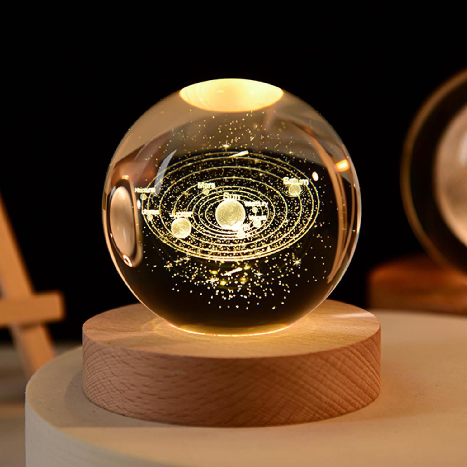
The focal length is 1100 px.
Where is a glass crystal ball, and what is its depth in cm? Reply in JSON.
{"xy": [231, 208], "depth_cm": 25.9}
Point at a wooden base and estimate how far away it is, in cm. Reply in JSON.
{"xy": [232, 368], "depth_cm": 24.9}
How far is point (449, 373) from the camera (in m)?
0.290
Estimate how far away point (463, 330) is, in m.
0.338
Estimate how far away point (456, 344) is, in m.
0.320
